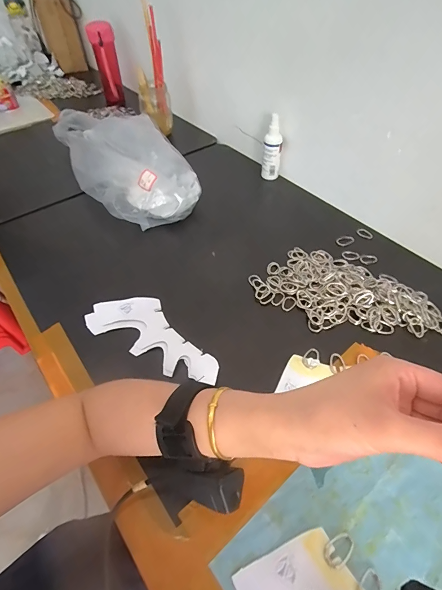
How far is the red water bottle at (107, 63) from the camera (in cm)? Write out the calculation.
Edge pixels: (96, 20), (121, 105)
True size ≈ 26.2 cm
Size in pixels = √((121 - 96)² + (105 - 20)²) = 89 px
Focal length ≈ 320 px
Distance from the camera = focal length · true size / size in pixels = 320 · 26.2 / 89 = 94.2 cm
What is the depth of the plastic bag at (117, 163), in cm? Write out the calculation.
Edge pixels: (65, 108), (168, 224)
True size ≈ 31.1 cm
Size in pixels = √((168 - 65)² + (224 - 108)²) = 155 px
Distance from the camera = focal length · true size / size in pixels = 320 · 31.1 / 155 = 64.2 cm
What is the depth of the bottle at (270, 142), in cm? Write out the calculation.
Edge pixels: (276, 113), (268, 181)
True size ≈ 14.5 cm
Size in pixels = √((276 - 268)² + (181 - 113)²) = 68 px
Distance from the camera = focal length · true size / size in pixels = 320 · 14.5 / 68 = 68.2 cm
